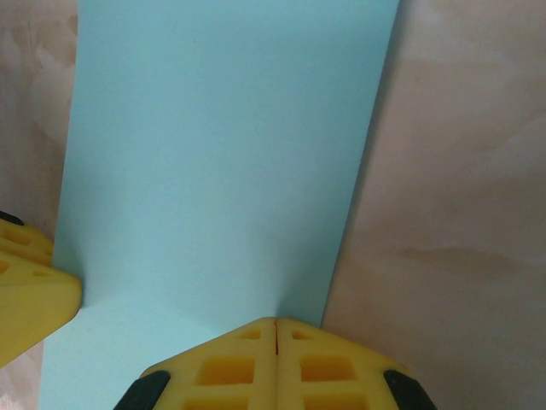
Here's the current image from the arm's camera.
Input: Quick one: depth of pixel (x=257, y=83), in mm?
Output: ~83mm
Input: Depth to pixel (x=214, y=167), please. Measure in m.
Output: ~0.09m
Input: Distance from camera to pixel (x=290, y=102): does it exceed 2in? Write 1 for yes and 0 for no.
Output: 1
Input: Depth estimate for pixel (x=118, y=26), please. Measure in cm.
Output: ~10cm
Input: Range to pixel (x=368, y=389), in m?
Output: ~0.06m
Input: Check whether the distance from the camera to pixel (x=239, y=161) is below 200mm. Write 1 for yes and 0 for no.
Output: 1
